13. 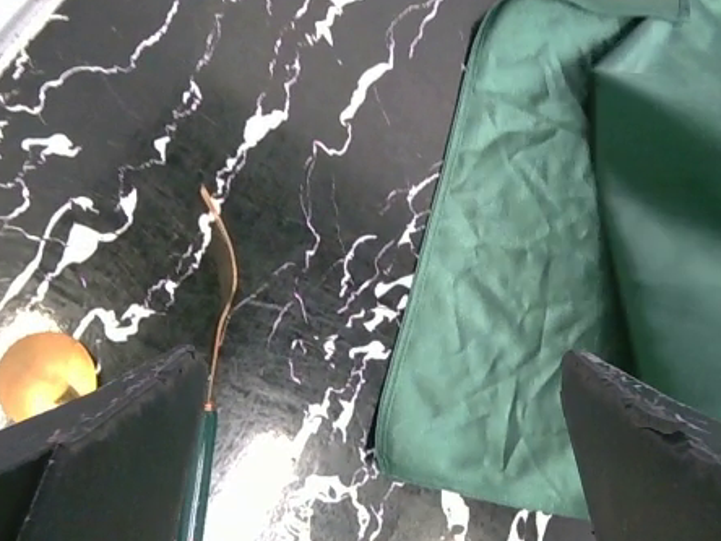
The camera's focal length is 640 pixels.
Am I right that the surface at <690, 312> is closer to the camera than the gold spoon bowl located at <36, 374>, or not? No.
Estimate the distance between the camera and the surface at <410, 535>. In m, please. 0.348 m.
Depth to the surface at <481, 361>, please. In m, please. 0.376 m.
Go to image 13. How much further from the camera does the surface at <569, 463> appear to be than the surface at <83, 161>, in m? 0.075 m.
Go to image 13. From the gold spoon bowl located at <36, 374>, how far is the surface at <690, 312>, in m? 0.344 m.
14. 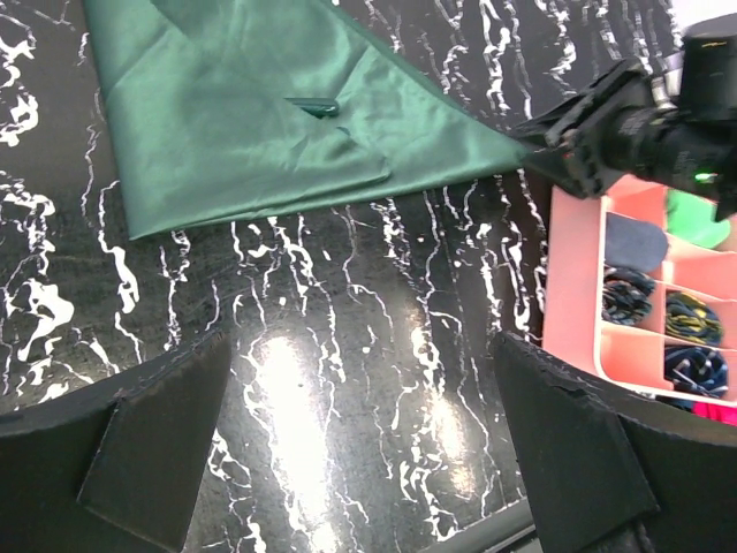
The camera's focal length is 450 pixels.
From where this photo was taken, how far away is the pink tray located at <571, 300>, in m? 0.464 m.
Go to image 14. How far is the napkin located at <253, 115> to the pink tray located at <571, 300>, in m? 0.362 m.
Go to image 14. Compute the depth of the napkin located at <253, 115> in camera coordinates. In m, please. 0.405 m.
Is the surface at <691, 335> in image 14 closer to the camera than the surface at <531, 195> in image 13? No.
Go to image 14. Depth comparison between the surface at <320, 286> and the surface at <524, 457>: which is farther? The surface at <320, 286>.
